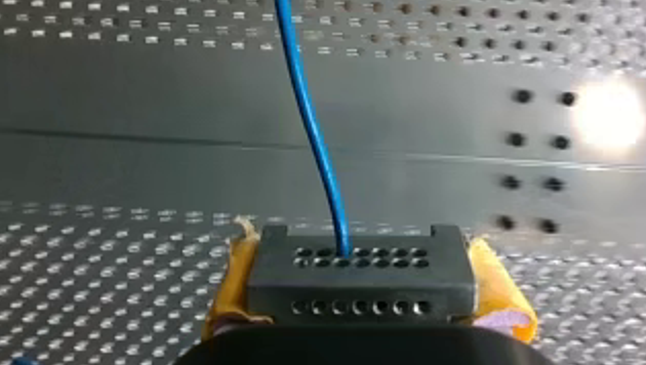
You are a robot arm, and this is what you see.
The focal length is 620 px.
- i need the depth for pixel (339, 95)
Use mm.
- approx. 430 millimetres
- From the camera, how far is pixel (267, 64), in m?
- approx. 0.429 metres
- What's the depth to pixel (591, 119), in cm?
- approx. 41.9 centimetres
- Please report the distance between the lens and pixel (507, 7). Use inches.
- approx. 16.1 inches
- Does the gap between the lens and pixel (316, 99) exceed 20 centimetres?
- yes
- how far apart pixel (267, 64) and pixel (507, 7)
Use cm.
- approx. 16.7 centimetres
